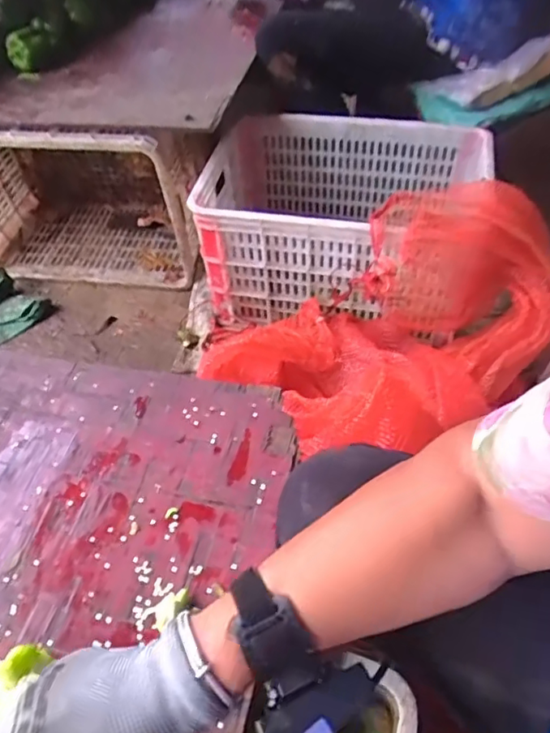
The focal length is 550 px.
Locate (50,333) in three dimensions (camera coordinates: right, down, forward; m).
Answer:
(-0.469, -0.069, 1.147)

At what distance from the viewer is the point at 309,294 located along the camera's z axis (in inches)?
41.11

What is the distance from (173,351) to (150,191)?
47.6 cm

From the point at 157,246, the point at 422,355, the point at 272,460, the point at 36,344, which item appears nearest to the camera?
the point at 272,460

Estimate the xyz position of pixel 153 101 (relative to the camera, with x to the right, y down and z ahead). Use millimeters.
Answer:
(-233, -508, 1052)

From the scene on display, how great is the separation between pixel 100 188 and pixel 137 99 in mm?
389

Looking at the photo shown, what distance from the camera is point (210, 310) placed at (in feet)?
3.696

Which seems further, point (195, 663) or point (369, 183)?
point (369, 183)

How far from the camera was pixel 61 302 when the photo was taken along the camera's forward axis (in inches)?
47.22

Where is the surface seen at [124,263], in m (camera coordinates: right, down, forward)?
(-0.349, -0.240, 1.271)

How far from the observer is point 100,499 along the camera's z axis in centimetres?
52.9

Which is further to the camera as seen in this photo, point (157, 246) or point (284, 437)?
point (157, 246)

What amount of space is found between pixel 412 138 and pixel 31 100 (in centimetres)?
76.2

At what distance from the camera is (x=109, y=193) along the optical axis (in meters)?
1.378

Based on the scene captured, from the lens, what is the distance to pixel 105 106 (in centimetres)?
101.2

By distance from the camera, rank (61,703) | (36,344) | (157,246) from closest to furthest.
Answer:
(61,703), (36,344), (157,246)

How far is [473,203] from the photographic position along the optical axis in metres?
0.893

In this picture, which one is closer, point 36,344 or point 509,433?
point 509,433

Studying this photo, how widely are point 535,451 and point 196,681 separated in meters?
0.216

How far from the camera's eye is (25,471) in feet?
1.812

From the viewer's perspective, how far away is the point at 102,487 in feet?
1.761

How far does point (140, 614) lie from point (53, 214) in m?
1.214

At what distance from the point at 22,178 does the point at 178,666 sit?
1.353 metres
